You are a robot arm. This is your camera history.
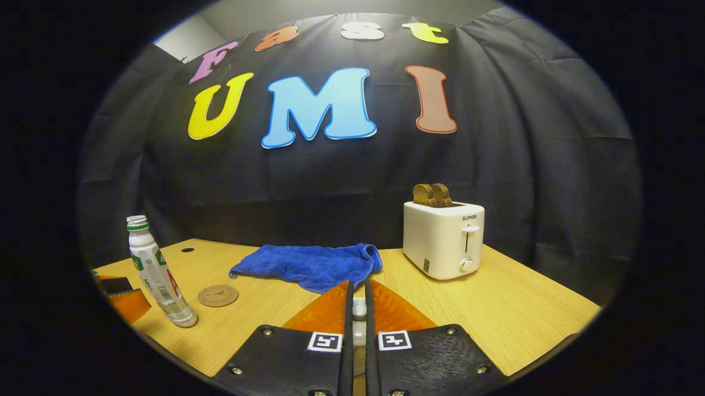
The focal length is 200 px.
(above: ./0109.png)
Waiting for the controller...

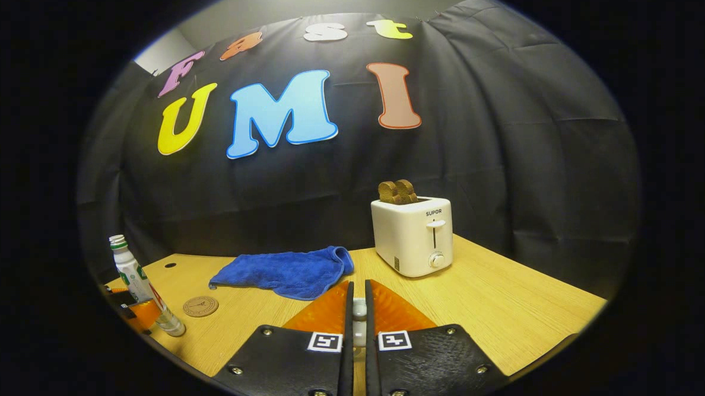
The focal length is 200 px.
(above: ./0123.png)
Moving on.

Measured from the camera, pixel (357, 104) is 53.5 cm away.
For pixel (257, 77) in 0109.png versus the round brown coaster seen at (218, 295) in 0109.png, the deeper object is pixel (257, 77) in 0109.png.
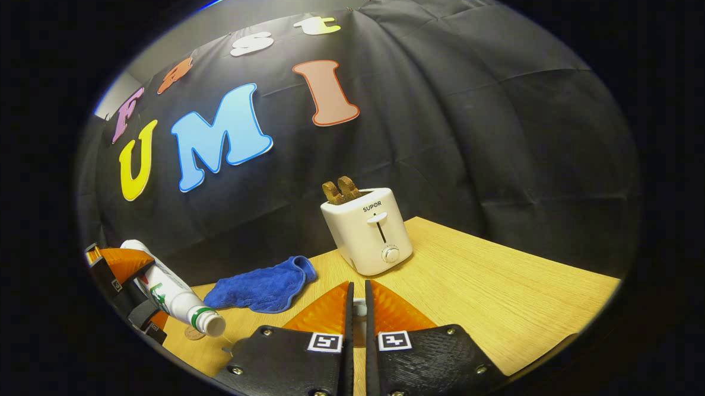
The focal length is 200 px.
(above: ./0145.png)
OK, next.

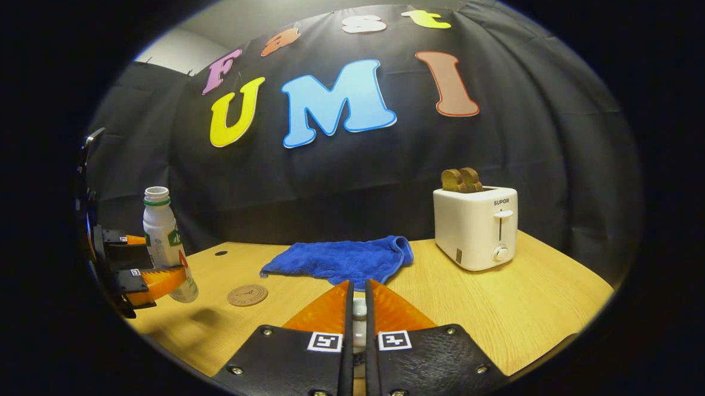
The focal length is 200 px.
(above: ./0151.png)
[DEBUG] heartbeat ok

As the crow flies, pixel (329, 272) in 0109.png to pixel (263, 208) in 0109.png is 31.4 cm.
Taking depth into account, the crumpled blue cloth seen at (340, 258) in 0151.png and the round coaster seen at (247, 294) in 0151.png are 21.8 cm apart.
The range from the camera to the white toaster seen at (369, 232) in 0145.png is 30.7 cm.
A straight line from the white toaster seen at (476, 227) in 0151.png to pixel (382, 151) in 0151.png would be 33.6 cm long.
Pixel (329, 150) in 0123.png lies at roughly 52.0 cm from the camera.
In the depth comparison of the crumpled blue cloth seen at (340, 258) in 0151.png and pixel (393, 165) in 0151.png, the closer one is the crumpled blue cloth seen at (340, 258) in 0151.png.
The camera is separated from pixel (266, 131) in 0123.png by 48.4 cm.
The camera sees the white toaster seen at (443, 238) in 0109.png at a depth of 29.7 cm.
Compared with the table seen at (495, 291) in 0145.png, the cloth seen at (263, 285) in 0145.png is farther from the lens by 20.1 cm.
